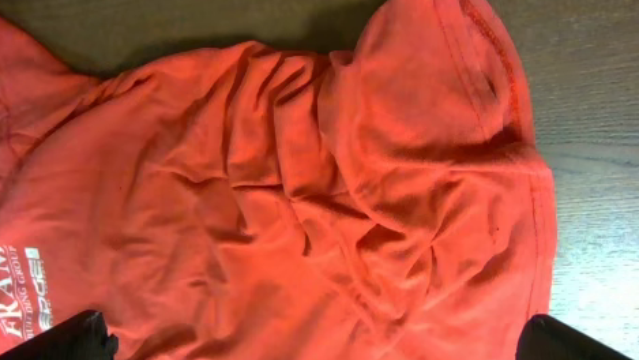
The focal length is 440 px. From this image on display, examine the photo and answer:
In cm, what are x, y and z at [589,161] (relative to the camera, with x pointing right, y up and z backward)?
(17.8, 1.2, -29.2)

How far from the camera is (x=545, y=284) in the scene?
1.012 feet

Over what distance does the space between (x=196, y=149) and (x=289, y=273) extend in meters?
0.117

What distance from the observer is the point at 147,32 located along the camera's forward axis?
316 millimetres

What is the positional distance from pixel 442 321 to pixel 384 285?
0.050 meters

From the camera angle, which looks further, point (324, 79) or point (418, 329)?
point (418, 329)

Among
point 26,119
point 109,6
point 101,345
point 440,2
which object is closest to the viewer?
point 101,345

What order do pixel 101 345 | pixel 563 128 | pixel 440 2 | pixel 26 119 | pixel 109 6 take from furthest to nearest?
pixel 26 119 > pixel 109 6 > pixel 563 128 > pixel 440 2 > pixel 101 345

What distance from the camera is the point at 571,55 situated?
0.275m

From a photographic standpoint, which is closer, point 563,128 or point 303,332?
point 563,128

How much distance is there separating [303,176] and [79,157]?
0.181 m

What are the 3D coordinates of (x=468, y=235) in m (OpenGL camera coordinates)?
(0.101, -0.037, -0.301)

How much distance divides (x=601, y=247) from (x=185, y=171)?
303 mm

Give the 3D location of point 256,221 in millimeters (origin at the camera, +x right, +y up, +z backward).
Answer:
(-46, -30, -323)

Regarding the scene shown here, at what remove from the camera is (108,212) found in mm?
351

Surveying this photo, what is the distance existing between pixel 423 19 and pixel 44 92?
0.926ft

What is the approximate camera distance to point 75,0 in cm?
31.8

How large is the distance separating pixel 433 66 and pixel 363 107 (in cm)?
5.1

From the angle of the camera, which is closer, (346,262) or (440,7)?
(440,7)

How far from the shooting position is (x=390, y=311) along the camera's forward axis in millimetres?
325

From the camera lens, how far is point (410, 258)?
304 mm

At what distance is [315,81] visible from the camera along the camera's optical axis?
285 millimetres

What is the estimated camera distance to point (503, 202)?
29.2cm
